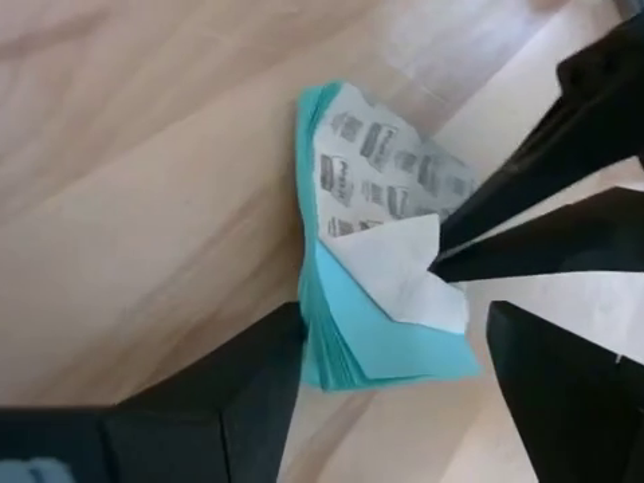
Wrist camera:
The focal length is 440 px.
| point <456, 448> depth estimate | 153 millimetres |
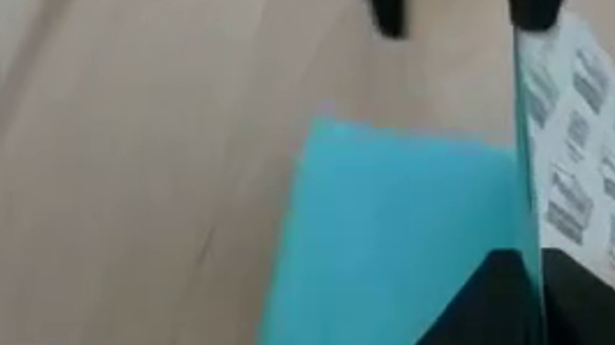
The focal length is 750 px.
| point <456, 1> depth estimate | 234 millimetres |
